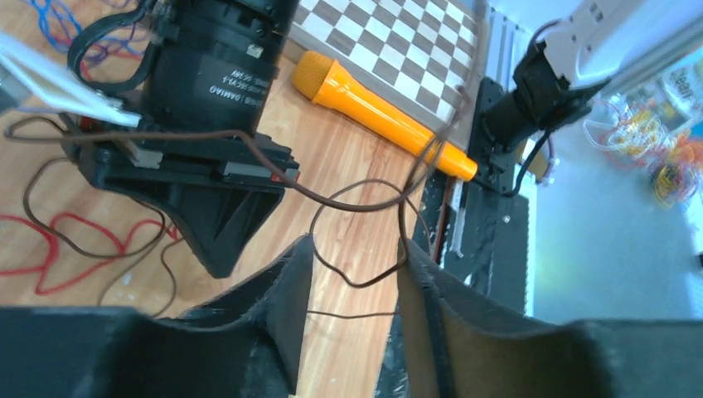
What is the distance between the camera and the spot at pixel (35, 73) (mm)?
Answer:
I'd say 121 mm.
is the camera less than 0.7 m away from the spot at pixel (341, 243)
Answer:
yes
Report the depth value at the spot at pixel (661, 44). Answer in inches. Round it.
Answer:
I'd say 25 in.
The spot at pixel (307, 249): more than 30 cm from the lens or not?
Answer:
no
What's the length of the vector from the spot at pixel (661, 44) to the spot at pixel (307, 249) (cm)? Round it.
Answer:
The distance is about 80 cm.
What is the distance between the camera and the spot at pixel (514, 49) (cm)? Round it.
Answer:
Depth: 64 cm.
